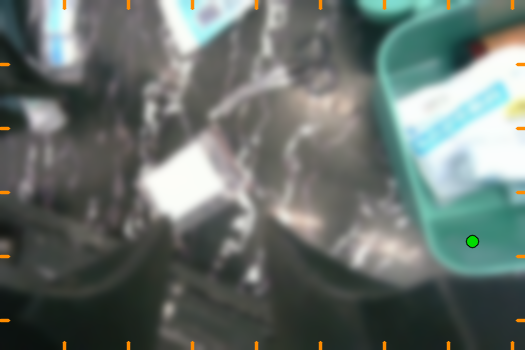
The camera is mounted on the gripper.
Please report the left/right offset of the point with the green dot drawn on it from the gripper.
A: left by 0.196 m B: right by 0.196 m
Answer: B
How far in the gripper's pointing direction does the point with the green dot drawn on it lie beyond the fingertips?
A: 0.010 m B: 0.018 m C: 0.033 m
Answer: C
